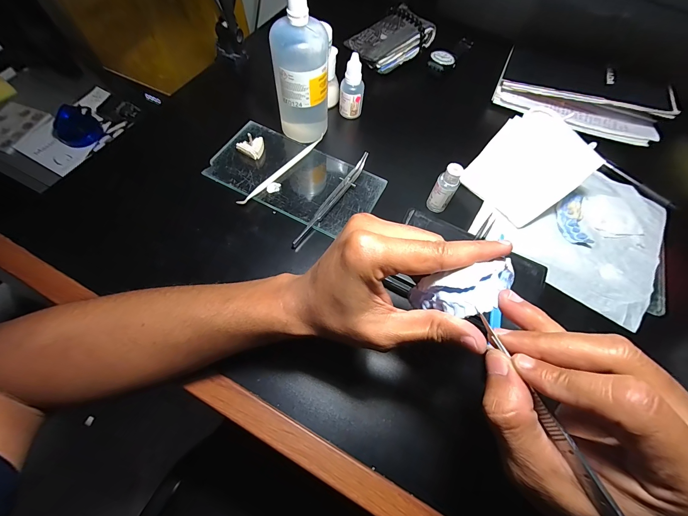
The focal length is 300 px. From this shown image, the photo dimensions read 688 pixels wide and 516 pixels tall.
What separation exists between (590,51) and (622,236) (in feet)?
1.04

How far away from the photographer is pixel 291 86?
317mm

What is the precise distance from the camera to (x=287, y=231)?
0.33m

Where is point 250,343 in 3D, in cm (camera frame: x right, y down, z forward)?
(-7.0, 6.4, 22.7)

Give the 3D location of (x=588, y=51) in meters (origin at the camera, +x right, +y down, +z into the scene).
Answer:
(0.373, -0.314, 0.460)

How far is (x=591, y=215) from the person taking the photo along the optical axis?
13.62 inches

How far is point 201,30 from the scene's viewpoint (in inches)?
22.94

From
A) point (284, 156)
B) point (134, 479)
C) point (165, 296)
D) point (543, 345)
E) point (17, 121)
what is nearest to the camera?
point (543, 345)

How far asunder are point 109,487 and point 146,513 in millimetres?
505

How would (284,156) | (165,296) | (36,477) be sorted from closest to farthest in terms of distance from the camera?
(165,296) < (284,156) < (36,477)

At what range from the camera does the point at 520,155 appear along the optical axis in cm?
34.4

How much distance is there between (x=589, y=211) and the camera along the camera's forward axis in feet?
1.14

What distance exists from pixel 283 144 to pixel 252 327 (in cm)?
25.9

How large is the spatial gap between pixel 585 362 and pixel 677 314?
33.9cm

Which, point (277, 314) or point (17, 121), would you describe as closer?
point (277, 314)

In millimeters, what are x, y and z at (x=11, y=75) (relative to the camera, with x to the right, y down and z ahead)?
(-745, -408, 677)

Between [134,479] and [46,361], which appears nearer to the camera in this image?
[46,361]

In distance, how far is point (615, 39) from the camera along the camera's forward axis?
1.429 ft

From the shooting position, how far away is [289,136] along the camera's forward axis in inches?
15.41

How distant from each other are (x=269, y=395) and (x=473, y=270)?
0.647 feet

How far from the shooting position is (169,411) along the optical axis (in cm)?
91.8

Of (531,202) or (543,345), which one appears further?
(531,202)

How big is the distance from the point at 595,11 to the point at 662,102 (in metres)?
0.17
